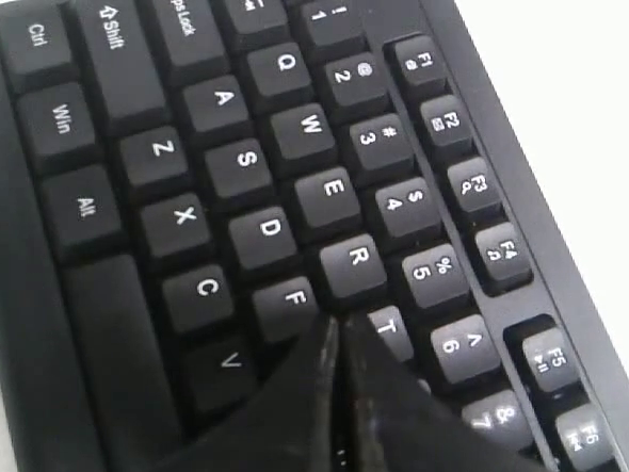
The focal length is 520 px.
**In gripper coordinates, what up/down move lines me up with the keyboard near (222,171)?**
1.6 inches up.

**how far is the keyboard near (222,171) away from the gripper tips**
Roughly 2.3 inches.

